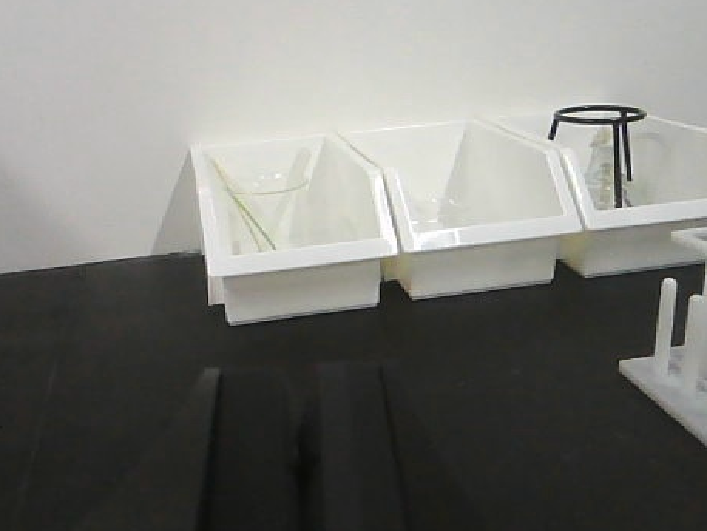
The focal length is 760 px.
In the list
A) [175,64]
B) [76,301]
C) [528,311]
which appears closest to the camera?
[528,311]

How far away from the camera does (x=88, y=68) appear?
0.724 meters

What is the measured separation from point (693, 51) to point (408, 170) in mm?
350

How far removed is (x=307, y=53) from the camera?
2.534ft

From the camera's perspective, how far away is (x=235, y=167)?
0.783 meters

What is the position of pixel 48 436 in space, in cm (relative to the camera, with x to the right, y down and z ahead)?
(-19.6, 11.0, 48.5)

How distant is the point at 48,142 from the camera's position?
73.8cm

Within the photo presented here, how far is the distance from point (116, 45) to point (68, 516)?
1.562 ft

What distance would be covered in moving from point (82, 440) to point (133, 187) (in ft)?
1.171

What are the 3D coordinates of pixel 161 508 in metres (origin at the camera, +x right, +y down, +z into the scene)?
(-0.020, 0.025, 0.080)

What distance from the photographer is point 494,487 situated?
42.5cm

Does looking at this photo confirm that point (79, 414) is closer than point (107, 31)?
Yes

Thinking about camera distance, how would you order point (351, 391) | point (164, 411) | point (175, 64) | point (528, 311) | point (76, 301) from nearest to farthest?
point (351, 391) < point (164, 411) < point (528, 311) < point (76, 301) < point (175, 64)

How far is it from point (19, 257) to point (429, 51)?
0.480 metres

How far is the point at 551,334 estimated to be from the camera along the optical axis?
0.592 metres

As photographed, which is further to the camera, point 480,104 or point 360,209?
point 480,104

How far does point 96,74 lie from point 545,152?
0.431m

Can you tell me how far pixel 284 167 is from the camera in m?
0.797

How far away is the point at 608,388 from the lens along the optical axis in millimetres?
518

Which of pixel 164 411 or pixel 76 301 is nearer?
pixel 164 411

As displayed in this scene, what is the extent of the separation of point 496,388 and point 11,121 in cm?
52.4

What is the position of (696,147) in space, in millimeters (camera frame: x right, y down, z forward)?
(313, -109, 725)

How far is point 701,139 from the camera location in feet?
2.364
